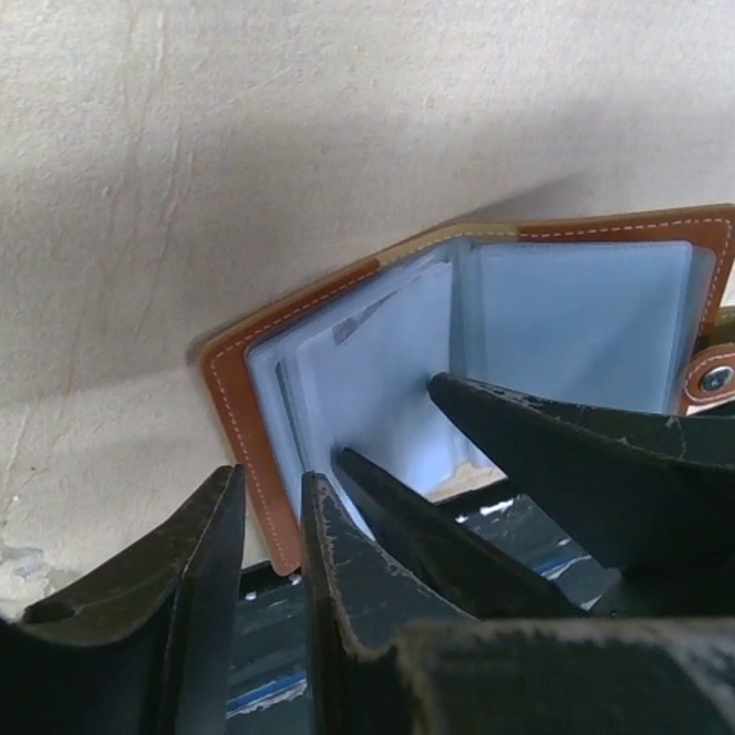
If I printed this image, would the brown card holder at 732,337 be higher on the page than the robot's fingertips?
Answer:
yes
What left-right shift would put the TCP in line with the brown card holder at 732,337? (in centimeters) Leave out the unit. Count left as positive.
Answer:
-15.1
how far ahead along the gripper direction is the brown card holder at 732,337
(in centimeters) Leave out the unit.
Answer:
7.4
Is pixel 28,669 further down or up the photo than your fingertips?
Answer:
down
